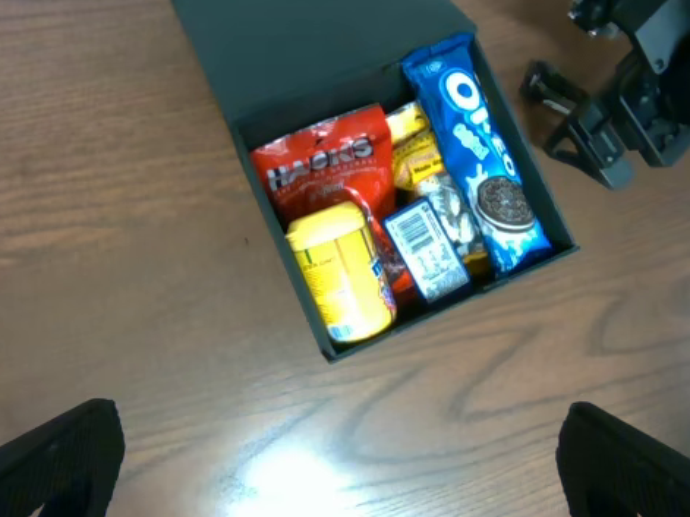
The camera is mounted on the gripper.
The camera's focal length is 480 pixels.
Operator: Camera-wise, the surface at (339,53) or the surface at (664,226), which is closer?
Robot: The surface at (339,53).
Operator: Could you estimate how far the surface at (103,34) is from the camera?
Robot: Approximately 40.7 cm.
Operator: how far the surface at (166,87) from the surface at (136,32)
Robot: Approximately 5.7 cm.
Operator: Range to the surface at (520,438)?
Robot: Approximately 40.4 cm.
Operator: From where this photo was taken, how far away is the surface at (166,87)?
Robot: Approximately 40.8 cm.
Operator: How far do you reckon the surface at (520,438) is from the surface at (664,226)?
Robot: Approximately 23.8 cm.
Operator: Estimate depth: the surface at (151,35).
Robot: Approximately 41.2 cm.
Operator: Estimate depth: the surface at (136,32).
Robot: Approximately 41.1 cm.
